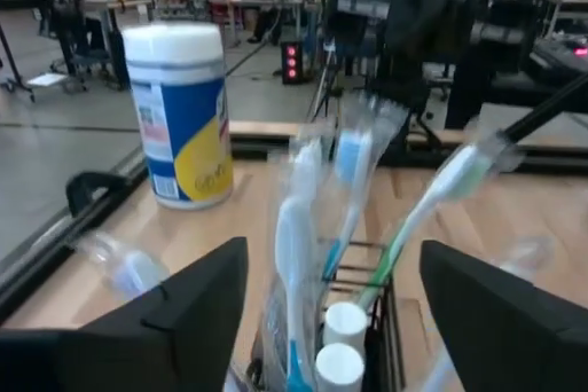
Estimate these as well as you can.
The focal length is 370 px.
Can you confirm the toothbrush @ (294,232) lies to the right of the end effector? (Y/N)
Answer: N
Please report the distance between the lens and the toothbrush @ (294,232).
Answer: about 5.7 inches
